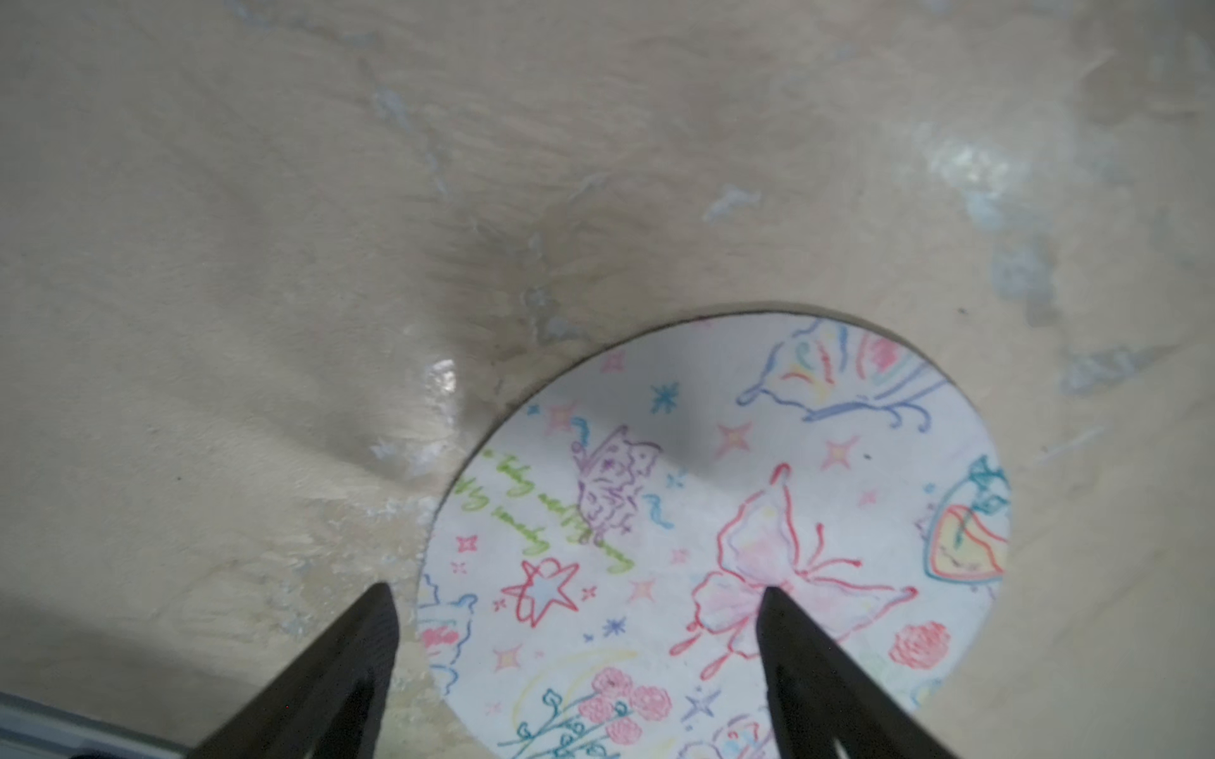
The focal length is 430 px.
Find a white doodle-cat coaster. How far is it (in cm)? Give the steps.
Location: (753, 451)
Endpoints: (432, 536), (1007, 536)
Apparent size = 1007 − 432 = 575 px
Real size ≈ 17.5 cm
Distance = focal length × real size / apparent size = 430 × 17.5 / 575 = 13.1 cm
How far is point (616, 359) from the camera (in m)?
0.109
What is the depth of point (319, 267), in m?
0.102
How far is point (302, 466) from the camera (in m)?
0.119
